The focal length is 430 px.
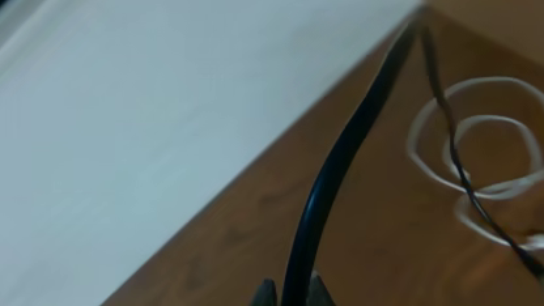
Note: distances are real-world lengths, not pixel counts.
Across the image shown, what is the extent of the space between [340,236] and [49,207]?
1.251 feet

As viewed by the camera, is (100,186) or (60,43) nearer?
(60,43)

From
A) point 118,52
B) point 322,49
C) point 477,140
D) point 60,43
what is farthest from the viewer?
point 322,49

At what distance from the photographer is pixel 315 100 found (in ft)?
2.150

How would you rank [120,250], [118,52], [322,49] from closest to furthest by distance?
[118,52] → [322,49] → [120,250]

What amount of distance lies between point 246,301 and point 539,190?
0.392 meters

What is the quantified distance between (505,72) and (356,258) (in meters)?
0.314

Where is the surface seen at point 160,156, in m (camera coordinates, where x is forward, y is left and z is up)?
(0.581, 0.152, -0.005)

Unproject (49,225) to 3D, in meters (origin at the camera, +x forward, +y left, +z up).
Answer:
(0.564, 0.296, -0.097)

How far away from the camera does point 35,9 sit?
0.433 metres

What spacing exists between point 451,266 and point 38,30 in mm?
510

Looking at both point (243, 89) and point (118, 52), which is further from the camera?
point (243, 89)

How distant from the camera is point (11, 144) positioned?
1.558 feet

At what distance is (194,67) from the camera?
523 millimetres

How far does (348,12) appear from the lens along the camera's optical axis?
582 mm

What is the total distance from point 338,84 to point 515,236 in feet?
1.070

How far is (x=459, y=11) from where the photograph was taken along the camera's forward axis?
0.616 m

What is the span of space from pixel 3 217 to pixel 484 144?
60.6 cm

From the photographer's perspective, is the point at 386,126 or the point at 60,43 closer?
the point at 60,43

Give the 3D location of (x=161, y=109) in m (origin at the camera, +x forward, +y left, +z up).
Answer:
(0.536, 0.138, 0.055)

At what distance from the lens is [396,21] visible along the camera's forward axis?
2.081ft

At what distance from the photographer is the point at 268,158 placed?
0.684m

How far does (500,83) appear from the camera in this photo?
553mm
